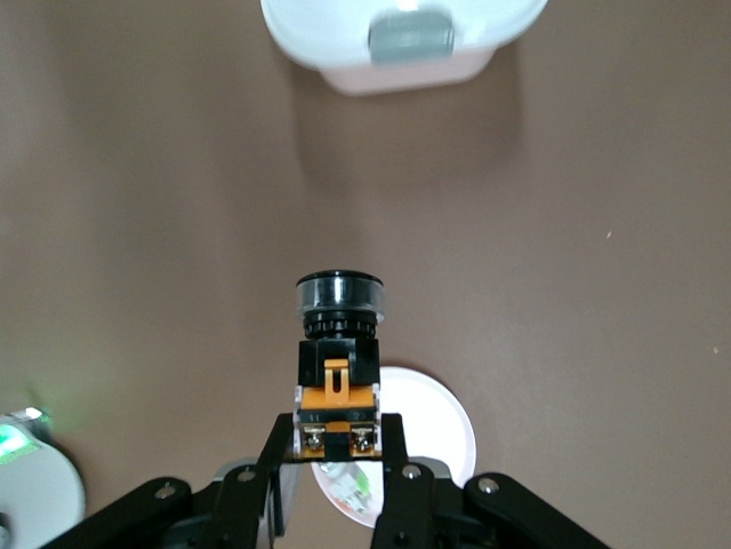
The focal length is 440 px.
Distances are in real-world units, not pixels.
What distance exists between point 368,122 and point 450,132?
9.3 cm

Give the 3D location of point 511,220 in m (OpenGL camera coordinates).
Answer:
(0.158, 0.062, -0.488)

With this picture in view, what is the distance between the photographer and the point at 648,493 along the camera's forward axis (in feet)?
1.576

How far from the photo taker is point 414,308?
0.501 m

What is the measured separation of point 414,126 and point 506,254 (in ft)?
0.578

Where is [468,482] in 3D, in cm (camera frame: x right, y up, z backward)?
(2.6, -5.3, -11.3)

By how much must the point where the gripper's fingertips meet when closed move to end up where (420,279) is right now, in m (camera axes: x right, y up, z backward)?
(0.070, 0.056, -0.335)

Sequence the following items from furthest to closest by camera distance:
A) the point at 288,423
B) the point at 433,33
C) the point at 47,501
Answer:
the point at 47,501 → the point at 433,33 → the point at 288,423

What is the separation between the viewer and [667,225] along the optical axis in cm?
47.2

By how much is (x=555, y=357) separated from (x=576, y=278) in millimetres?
90

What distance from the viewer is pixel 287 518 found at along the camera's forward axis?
0.449 feet

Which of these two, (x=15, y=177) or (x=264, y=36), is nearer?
(x=264, y=36)

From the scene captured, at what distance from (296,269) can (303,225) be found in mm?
51

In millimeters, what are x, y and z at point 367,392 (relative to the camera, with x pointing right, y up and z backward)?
(0, -39, -148)

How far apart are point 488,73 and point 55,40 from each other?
52.1cm

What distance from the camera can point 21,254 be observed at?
54.8 cm

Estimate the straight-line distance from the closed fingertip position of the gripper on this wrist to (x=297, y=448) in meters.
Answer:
0.023

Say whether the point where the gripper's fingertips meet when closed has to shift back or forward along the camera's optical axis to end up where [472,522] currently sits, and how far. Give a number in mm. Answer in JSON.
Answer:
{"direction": "back", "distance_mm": 61}

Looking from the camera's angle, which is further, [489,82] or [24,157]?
[24,157]

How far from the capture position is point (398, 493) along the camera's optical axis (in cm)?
10.7

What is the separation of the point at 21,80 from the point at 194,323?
1.216 feet

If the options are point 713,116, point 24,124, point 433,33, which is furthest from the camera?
point 24,124

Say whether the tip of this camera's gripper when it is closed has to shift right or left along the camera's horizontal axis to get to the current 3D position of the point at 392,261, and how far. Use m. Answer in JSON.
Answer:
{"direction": "right", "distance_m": 0.038}

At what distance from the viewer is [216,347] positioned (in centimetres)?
52.5

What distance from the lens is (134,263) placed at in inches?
20.98

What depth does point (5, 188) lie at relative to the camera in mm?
547
